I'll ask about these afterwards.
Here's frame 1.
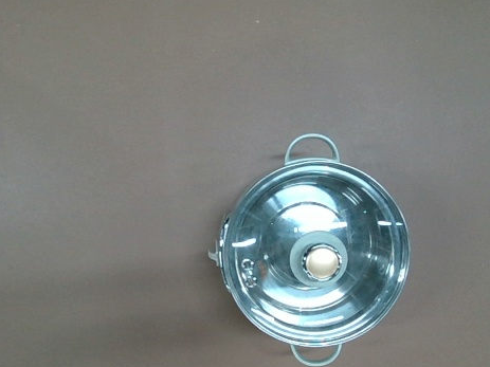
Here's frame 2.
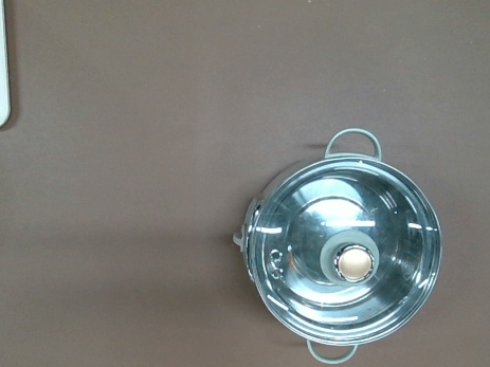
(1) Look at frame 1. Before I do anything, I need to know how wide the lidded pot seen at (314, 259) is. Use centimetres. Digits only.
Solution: 23.9
